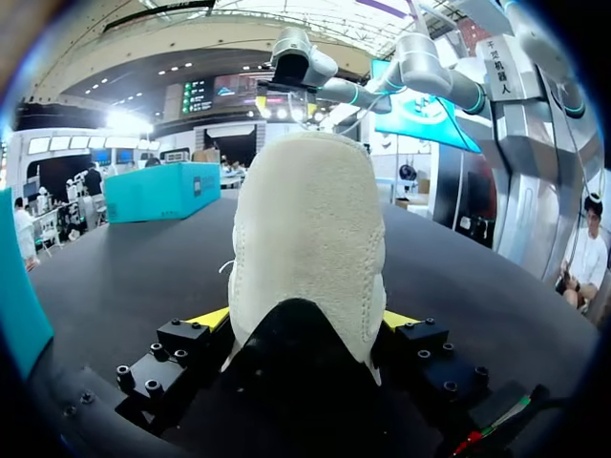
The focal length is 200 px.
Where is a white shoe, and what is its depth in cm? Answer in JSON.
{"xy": [308, 224], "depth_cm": 7.1}
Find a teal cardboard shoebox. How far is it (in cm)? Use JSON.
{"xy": [170, 191], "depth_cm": 40.5}
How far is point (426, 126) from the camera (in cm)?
118.9
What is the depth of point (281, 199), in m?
0.072
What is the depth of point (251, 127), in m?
5.058
